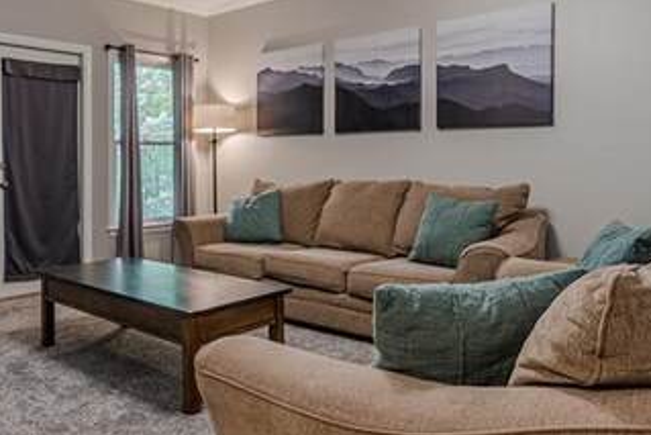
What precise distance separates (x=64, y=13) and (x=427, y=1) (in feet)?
9.61

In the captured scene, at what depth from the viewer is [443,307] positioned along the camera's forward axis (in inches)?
50.1

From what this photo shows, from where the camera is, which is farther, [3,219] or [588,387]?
[3,219]

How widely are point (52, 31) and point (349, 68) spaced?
97.1 inches

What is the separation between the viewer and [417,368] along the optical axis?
1.24 meters

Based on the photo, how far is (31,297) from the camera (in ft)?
15.0

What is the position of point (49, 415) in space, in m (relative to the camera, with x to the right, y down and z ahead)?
(-1.18, 0.83, 2.53)

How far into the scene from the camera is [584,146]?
3.86m

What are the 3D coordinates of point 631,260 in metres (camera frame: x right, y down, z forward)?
(0.97, 0.12, 2.15)

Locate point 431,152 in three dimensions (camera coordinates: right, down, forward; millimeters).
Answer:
(739, -493, 4464)

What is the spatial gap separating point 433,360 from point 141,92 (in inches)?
186

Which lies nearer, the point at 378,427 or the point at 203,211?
the point at 378,427

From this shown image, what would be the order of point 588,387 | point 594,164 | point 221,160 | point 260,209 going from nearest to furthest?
1. point 588,387
2. point 594,164
3. point 260,209
4. point 221,160

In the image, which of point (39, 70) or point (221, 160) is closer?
point (39, 70)

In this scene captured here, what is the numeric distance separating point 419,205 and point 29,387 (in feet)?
8.58

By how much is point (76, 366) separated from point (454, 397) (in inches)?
101

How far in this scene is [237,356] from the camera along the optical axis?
1277 millimetres

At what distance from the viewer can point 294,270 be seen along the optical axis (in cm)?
396

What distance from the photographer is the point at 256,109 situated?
5.43 m

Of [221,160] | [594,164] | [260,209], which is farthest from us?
[221,160]

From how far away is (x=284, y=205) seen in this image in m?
4.70

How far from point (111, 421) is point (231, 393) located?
1.54m

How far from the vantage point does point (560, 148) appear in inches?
155
